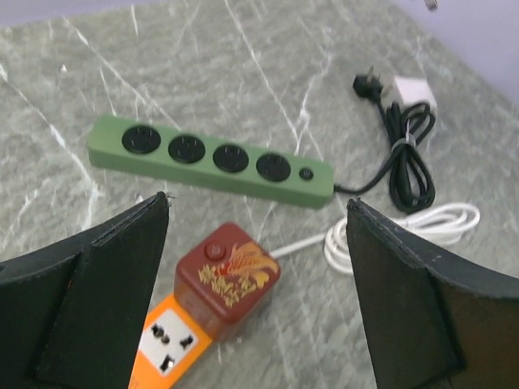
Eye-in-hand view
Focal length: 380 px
Query: So to get the orange power strip at column 173, row 341 to the small white cube adapter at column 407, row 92, are we moving it closer to the camera or farther from the camera?
Result: farther
Query: Taking the small white cube adapter as reference, does the orange power strip at column 173, row 341 lie to the right or left of it in the picture?
Result: left
Query: For the red case at column 227, row 274, the stationary target, which direction must the small white cube adapter be moved horizontally in the image?
Result: left
Query: From the camera's view, to reach the small white cube adapter, which way must the green power strip at column 129, row 145 travel horizontally?
Result: right
Query: Considering only width, is the green power strip at column 129, row 145 too wide to pass between fingers opened to 2 cm? Answer yes or no.
Result: yes
Query: From where the camera sits, is the small white cube adapter farther or closer than the red case at column 227, row 274?
Result: farther
Query: The orange power strip at column 173, row 341 remains still. In the picture, must the green power strip at column 129, row 145 travel down or up to get to it?
Result: down
